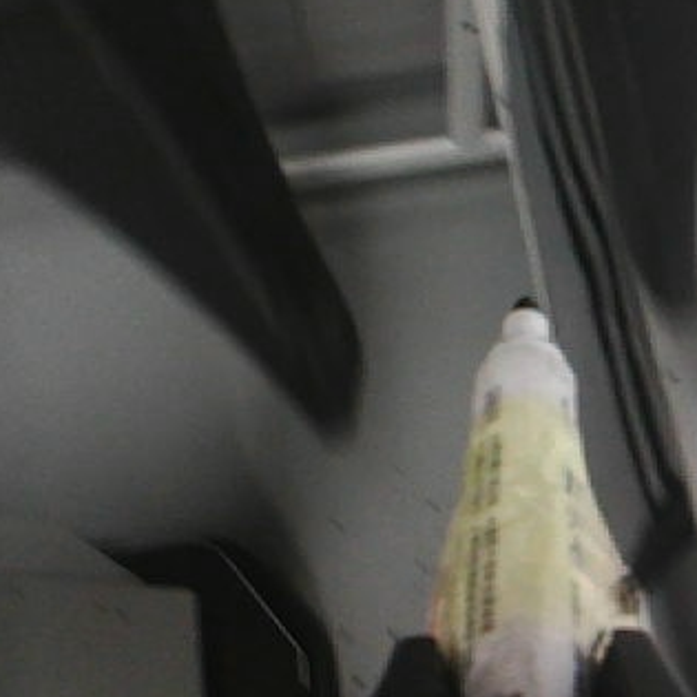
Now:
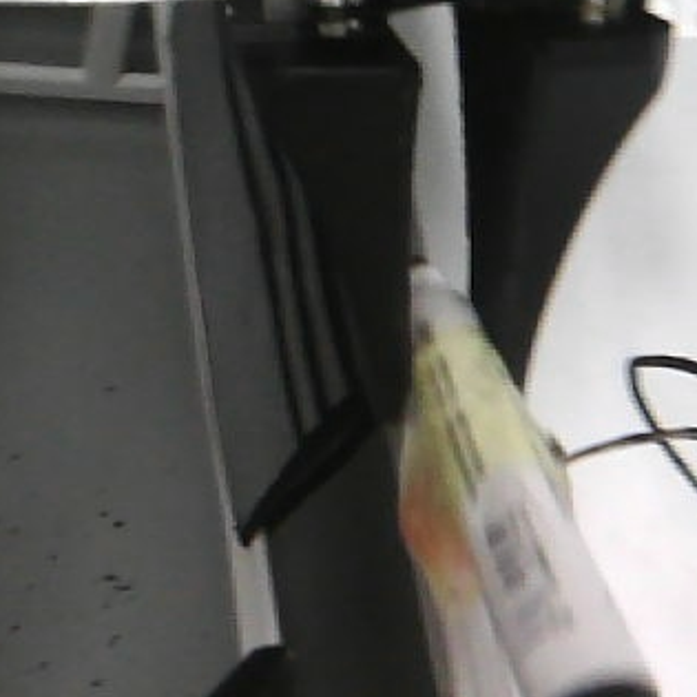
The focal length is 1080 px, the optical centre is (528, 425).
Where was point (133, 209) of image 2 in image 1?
[510, 256]
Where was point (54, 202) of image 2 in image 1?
[440, 263]
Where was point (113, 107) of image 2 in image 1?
[482, 169]
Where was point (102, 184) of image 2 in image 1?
[481, 238]
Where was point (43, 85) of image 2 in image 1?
[419, 155]
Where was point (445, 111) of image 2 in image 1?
out of view
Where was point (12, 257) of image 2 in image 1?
[410, 322]
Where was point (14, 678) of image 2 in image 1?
out of view
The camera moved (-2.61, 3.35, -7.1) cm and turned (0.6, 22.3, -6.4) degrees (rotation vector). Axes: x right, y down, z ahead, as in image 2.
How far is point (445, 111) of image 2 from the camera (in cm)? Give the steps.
In image 1: out of view, so can't triangulate
Depth by eye ≈ 36.8 cm
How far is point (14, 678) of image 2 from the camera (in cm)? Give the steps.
In image 1: out of view, so can't triangulate
Depth by eye ≈ 99.8 cm
